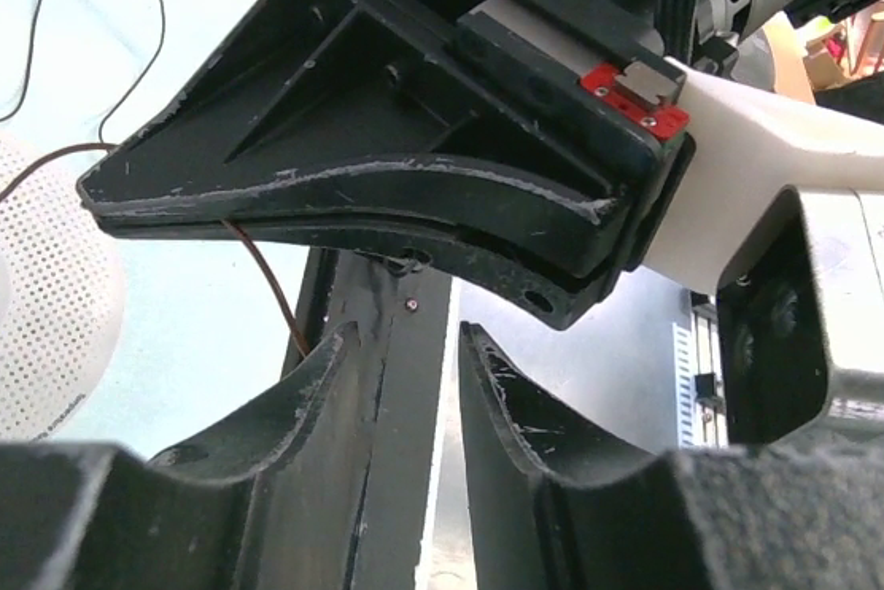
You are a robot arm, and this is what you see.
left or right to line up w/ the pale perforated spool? left
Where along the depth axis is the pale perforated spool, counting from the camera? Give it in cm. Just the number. 30.9
